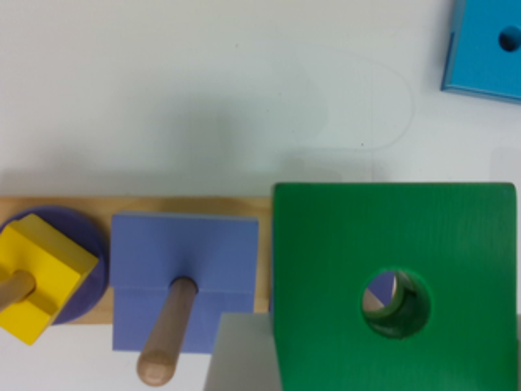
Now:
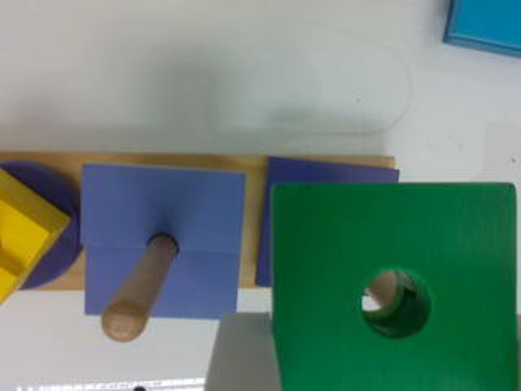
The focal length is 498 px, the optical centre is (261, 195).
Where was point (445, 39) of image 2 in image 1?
[442, 89]
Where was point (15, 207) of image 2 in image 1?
[50, 252]
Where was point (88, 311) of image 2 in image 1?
[116, 347]
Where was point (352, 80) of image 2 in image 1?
[356, 126]
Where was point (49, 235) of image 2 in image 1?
[80, 277]
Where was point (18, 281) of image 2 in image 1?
[51, 319]
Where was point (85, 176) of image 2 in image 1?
[114, 225]
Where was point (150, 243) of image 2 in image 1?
[172, 286]
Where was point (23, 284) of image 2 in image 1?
[55, 320]
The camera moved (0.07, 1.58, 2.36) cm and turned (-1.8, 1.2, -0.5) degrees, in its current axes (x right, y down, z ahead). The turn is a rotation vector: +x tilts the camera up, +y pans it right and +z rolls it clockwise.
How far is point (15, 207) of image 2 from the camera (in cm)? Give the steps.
Match in image 1: (50, 252)
Lens distortion: small
Without the rotation = (50, 252) rotated by (1.8, -1.2, 0.5) degrees = (38, 235)
Parallax in y = 235 − 207 = 28 px
Pixels from centre = 235 − 195 = 40 px
Depth = (focal length × move down − pixels from centre × move ahead) / parallax = (498 × 1.58 − 40 × 2.36) / 28 = (786.84 − 94.4) / 28 = 692.44 / 28 = 24.7 cm
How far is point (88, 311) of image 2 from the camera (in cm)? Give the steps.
Match in image 1: (116, 347)
Lens distortion: small
Without the rotation = (116, 347) rotated by (1.8, -1.2, 0.5) degrees = (105, 330)
Parallax in y = 330 − 311 = 19 px
Pixels from centre = 330 − 195 = 135 px
Depth = (focal length × move down − pixels from centre × move ahead) / parallax = (498 × 1.58 − 135 × 2.36) / 19 = (786.84 − 318.6) / 19 = 468.24 / 19 = 24.6 cm
